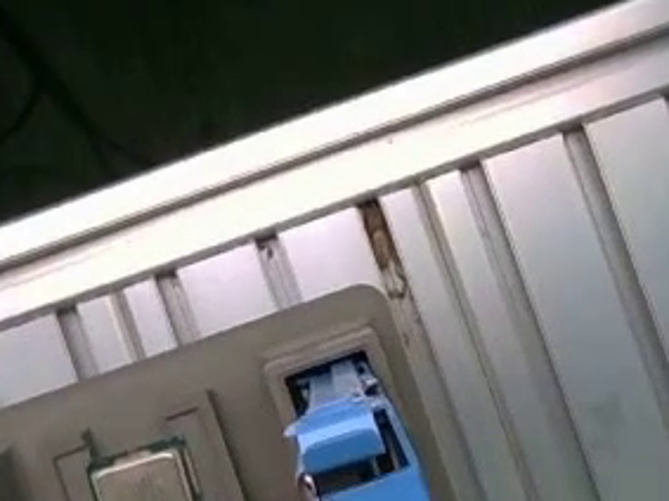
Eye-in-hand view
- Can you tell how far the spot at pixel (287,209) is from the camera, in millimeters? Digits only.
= 349
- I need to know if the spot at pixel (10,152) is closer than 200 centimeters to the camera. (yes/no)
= Yes.
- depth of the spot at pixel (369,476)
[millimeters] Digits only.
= 195
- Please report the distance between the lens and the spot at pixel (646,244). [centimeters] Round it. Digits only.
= 35
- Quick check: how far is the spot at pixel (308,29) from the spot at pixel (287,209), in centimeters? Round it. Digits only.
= 88
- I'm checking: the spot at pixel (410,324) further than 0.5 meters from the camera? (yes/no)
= No.
